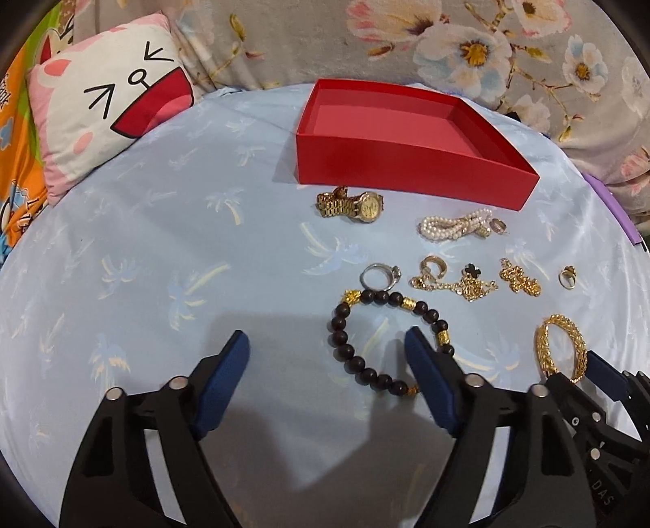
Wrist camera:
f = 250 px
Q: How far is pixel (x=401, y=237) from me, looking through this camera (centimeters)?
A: 17.3 cm
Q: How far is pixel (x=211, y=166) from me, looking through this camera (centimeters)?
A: 23.4 cm
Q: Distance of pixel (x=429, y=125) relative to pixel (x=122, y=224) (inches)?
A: 16.4 in
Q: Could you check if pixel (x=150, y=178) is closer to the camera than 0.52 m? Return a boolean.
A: true
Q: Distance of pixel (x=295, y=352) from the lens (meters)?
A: 0.119 m
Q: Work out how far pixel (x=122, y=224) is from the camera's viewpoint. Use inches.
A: 6.9 in
